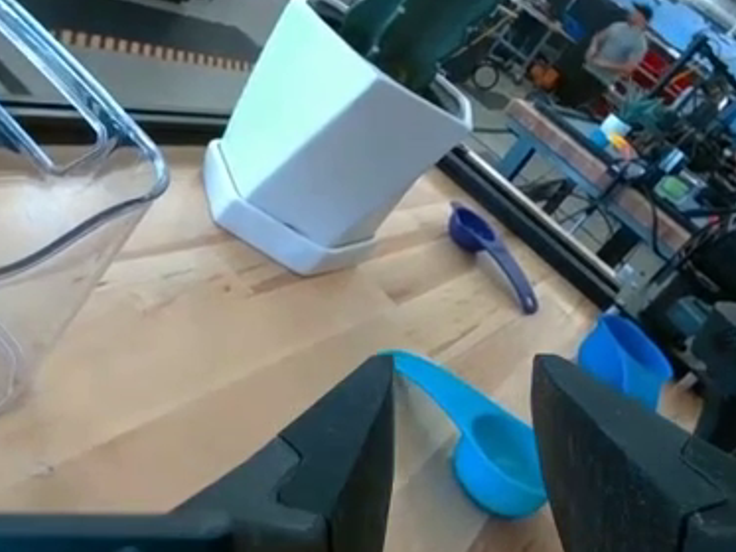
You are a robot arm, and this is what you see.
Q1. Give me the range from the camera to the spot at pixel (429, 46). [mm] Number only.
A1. 377

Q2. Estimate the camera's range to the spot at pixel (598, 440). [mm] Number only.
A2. 75

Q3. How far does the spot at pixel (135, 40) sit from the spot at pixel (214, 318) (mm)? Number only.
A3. 2919

